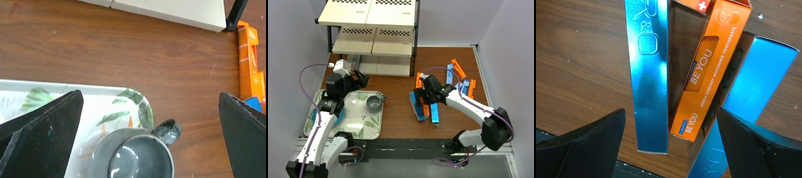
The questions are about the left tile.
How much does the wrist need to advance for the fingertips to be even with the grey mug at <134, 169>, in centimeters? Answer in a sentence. The approach-axis offset between the TCP and the grey mug at <134, 169> is 2.5 cm.
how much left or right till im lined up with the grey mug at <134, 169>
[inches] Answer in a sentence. Lining my fingers up with the grey mug at <134, 169> takes a sideways move of 1.2 in left.
